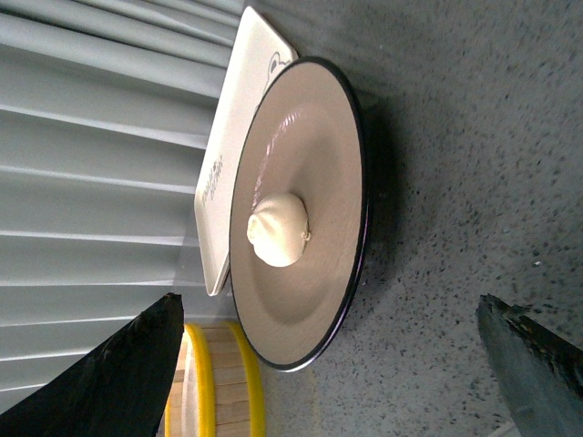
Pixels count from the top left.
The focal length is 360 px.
[request] Looking at this frame, how far are the fingertips from the yellow-rimmed steamer basket located at (215, 400)? Use a full sentence.
[reply] Measured from the fingertips, the yellow-rimmed steamer basket located at (215, 400) is 312 millimetres away.
[request] How far is it, along the gripper's heading, from the fingertips to the beige plate located at (302, 150)? Use a full sentence.
[reply] Measured along the approach axis, the fingertips are short of the beige plate located at (302, 150) by 207 millimetres.
